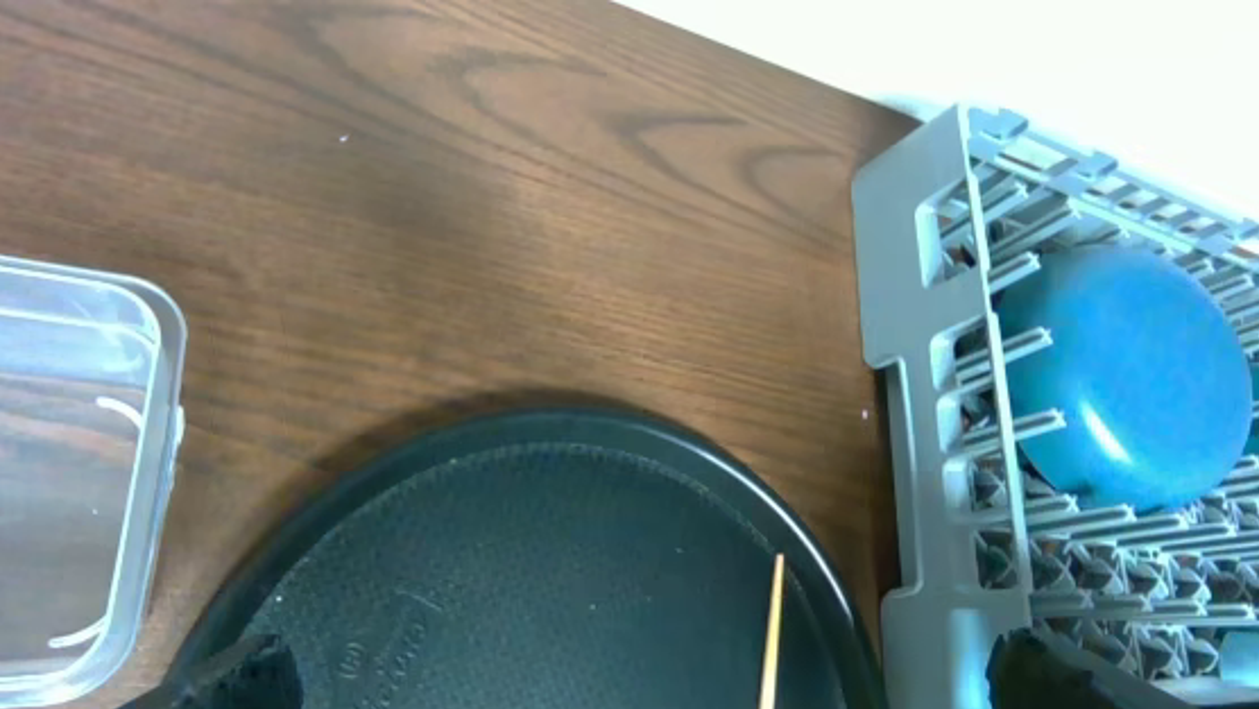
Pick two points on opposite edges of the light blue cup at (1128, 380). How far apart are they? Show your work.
Actual size ≈ 17.6 cm
Opposite edges: (1108, 247), (1148, 509)
Apparent size = √((1148 - 1108)² + (509 - 247)²) = 265 px
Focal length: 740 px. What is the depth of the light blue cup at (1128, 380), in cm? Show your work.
Depth = focal length × actual size / apparent size = 740 × 17.6 / 265 = 49.1 cm
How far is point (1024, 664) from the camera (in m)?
0.089
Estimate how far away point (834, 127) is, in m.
0.566
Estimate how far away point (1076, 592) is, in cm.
46.9
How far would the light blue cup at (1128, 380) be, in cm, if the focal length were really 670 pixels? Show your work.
Depth = focal length × actual size / apparent size = 670 × 17.6 / 265 = 44.5 cm
